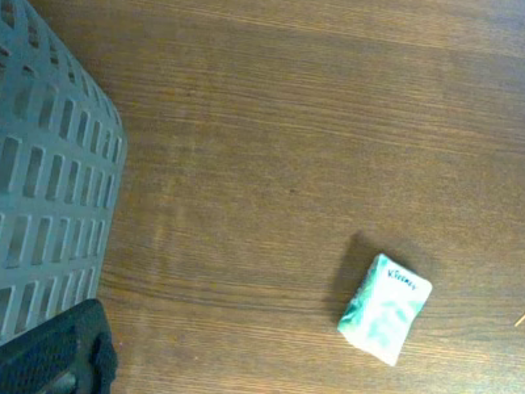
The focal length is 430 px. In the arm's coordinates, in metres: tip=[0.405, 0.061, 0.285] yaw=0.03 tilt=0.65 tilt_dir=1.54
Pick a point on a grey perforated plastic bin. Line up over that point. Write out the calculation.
Grey perforated plastic bin: at (13, 137)
Where the gripper would land: (308, 270)
Error right in the picture ≈ -0.151 m
Error up in the picture ≈ 0.072 m
Picture right, in the arm's axes = (cos(yaw), sin(yaw)) = (cos(0.03), sin(0.03)) = (1.000, 0.030)
Picture up, in the arm's axes = (-sin(yaw), cos(yaw)) = (-0.030, 1.000)
Move = error right × picture right + error up × picture up = -0.151 × (1.000, 0.030) + 0.072 × (-0.030, 1.000) = (-0.153, 0.067) m
New position = tip + move = (0.405, 0.061) + (-0.153, 0.067) = (0.252, 0.128) m
Length of the move = √((-0.153)² + 0.067²) = 0.167 m
Lined up to begin with (within 0.02 m)? 0.167 ≥ 0.02, so no
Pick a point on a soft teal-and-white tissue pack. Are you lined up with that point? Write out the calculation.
Soft teal-and-white tissue pack: at (387, 302)
Where the gripper would land: (308, 270)
Error right in the picture ≈ 0.066 m
Error up in the picture ≈ -0.025 m
Picture right, in the arm's axes = (cos(yaw), sin(yaw)) = (cos(0.03), sin(0.03)) = (1.000, 0.030)
Picture up, in the arm's axes = (-sin(yaw), cos(yaw)) = (-0.030, 1.000)
Move = error right × picture right + error up × picture up = 0.066 × (1.000, 0.030) + (-0.025) × (-0.030, 1.000) = (0.067, -0.023) m
New position = tip + move = (0.405, 0.061) + (0.067, -0.023) = (0.472, 0.038) m
Length of the move = √(0.067² + (-0.023)²) = 0.071 m
Lined up (within 0.02 m)? 0.071 ≥ 0.02, so no
